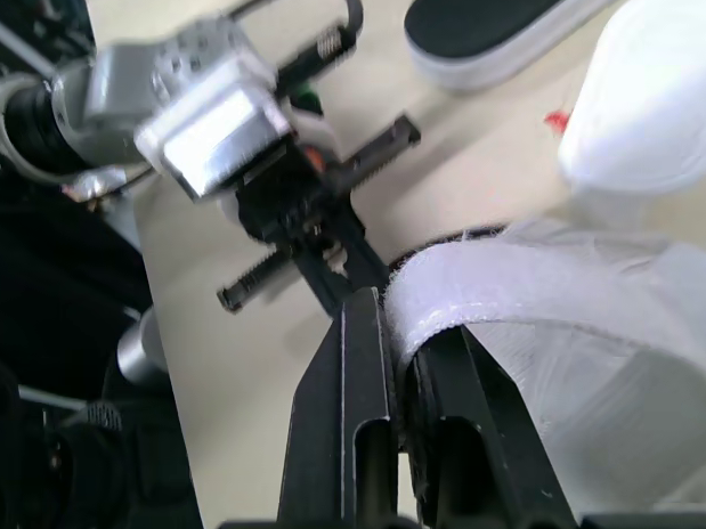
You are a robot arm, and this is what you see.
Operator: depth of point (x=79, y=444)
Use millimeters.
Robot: It's roughly 302 millimeters from the lens.
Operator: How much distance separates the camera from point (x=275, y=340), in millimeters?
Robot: Around 256 millimeters.
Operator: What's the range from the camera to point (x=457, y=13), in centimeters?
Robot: The depth is 25.1 centimeters.
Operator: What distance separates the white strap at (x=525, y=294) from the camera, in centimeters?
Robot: Estimated at 7.2 centimeters.
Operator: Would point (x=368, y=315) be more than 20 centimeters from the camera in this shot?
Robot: no
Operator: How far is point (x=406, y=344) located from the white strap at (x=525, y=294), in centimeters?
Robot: Close to 2.1 centimeters.
